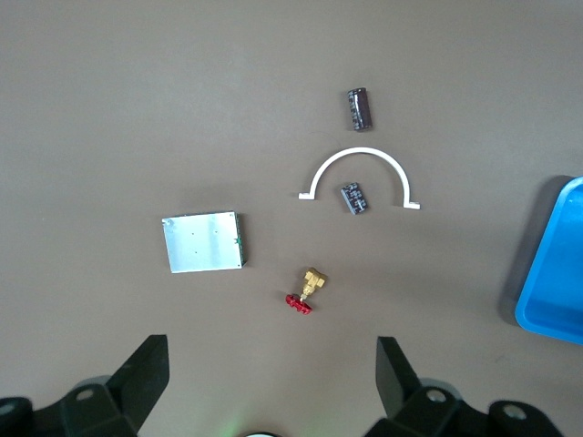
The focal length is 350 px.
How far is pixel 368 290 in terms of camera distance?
2.067 feet

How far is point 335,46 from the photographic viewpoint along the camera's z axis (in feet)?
1.844

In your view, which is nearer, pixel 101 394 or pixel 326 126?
pixel 101 394

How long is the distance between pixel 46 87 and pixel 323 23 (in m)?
0.499

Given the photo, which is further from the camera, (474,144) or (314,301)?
(314,301)

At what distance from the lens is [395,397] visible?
4.70 inches

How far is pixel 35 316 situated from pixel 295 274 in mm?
541

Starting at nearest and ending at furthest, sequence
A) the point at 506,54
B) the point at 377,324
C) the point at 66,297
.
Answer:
the point at 506,54 < the point at 377,324 < the point at 66,297

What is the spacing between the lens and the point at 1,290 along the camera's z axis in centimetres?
70.6

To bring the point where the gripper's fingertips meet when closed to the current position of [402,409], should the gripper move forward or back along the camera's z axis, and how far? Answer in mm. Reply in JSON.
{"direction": "back", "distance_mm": 63}

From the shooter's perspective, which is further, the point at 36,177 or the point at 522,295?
the point at 36,177

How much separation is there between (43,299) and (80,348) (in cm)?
12.2

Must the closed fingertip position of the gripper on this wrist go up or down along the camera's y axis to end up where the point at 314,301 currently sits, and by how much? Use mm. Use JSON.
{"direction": "down", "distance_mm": 82}

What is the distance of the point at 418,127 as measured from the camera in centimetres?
57.2

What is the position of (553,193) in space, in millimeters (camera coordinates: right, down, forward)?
(421, -47, 569)

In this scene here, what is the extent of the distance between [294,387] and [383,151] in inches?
18.52

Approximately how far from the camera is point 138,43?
0.592 meters

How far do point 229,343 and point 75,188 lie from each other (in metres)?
0.411

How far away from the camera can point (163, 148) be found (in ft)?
2.038

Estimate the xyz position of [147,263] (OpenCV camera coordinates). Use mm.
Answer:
(-278, 78, 664)

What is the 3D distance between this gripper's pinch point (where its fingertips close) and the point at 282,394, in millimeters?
588

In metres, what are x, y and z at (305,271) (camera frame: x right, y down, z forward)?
(0.020, 0.089, 0.636)

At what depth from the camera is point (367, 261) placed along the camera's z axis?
2.036 ft

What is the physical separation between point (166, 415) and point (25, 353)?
1.053ft

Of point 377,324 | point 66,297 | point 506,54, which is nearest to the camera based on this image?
point 506,54

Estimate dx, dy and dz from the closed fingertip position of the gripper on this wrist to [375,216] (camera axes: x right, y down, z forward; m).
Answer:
(0.150, -0.073, 0.441)

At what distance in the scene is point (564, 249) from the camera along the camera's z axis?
0.582 meters
